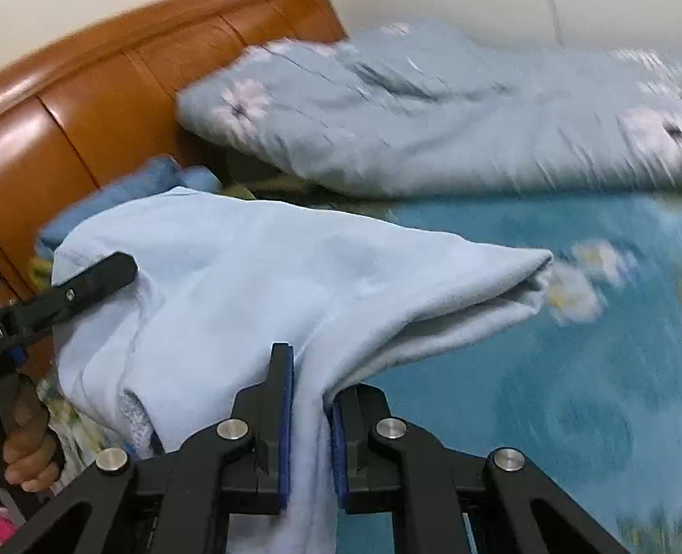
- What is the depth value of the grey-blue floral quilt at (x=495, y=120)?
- The grey-blue floral quilt at (x=495, y=120) sits about 72.8 cm away.
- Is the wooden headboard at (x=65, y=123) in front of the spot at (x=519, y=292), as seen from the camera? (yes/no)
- no
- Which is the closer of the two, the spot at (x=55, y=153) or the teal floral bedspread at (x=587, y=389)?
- The teal floral bedspread at (x=587, y=389), I think.
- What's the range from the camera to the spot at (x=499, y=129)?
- About 70.1 cm.
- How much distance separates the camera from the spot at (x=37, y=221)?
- Close to 60.9 cm.
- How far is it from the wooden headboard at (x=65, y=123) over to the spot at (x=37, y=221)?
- It's about 23.4 cm.
